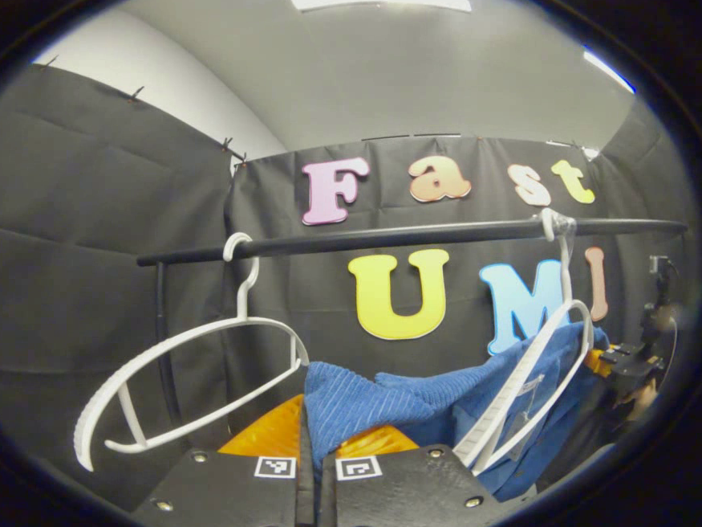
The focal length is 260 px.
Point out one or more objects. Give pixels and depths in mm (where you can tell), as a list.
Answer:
- black rail (407,235): 210 mm
- square markers (275,467)

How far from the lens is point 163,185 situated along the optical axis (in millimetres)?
717

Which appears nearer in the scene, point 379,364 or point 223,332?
point 379,364

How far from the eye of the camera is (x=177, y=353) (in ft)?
2.22

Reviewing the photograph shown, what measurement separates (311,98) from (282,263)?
1.97 metres

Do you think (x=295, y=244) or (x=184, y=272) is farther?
(x=184, y=272)

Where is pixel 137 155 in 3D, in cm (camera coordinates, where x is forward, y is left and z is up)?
(59.3, 73.2, 44.6)

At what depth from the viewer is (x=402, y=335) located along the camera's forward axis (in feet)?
2.46

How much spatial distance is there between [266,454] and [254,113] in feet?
8.71

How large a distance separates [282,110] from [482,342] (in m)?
2.57

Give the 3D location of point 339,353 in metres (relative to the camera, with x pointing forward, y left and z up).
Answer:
(0.771, 0.028, -0.326)

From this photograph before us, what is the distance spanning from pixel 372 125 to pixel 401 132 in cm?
33.2

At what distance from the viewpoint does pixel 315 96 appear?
73.26 inches

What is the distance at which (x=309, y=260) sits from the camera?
917mm

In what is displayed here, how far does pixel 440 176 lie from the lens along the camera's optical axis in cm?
93.5

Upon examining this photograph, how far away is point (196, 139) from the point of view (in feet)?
2.92

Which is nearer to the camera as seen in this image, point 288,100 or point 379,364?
point 379,364

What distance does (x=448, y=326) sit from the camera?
0.73 m
